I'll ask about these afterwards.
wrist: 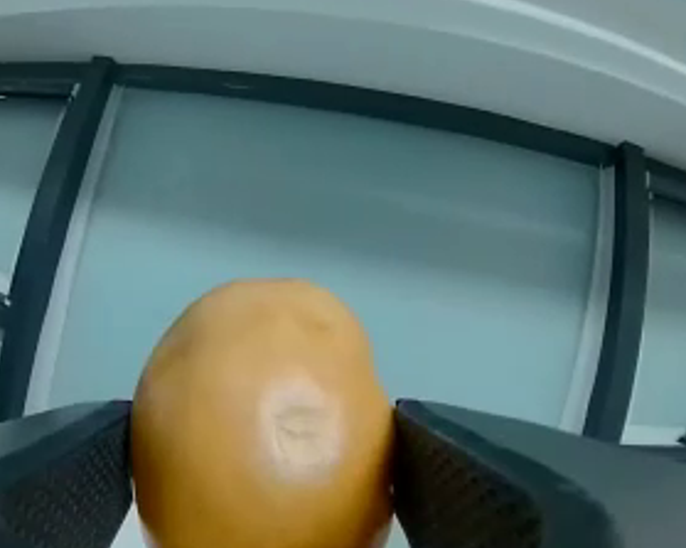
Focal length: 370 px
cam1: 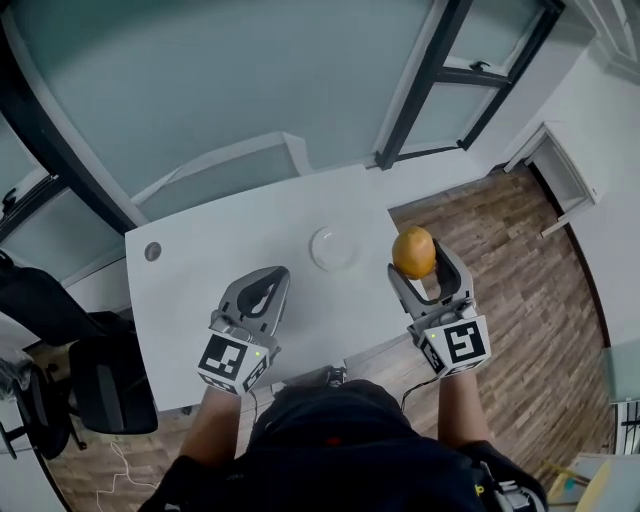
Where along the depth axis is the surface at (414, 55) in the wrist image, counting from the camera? Approximately 818 millimeters.
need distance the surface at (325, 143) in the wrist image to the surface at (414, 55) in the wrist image Approximately 358 millimeters.
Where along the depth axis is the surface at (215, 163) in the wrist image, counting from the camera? Approximately 1030 millimeters.
